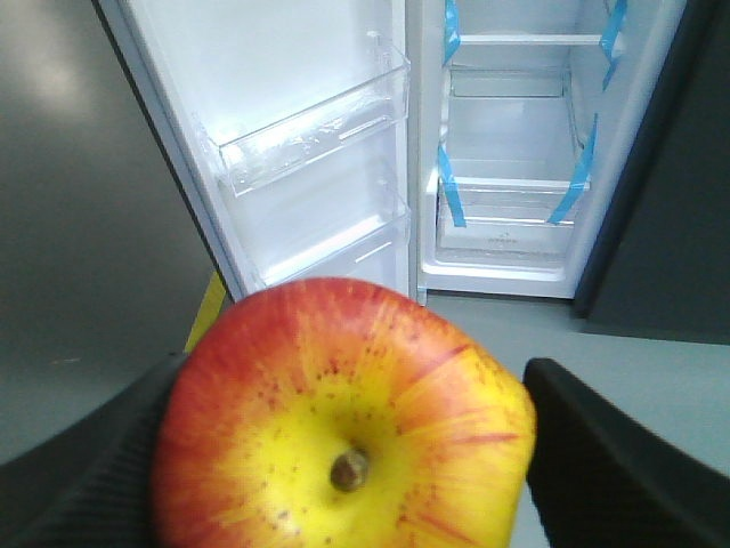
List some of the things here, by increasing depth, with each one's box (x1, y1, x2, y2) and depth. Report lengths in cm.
white open refrigerator: [98, 0, 686, 300], 92.3 cm
blue tape strip: [599, 0, 627, 90], 95.8 cm
blue tape strip: [444, 0, 461, 64], 98.0 cm
blue tape strip: [548, 114, 598, 224], 111.8 cm
blue tape strip: [438, 145, 467, 227], 114.5 cm

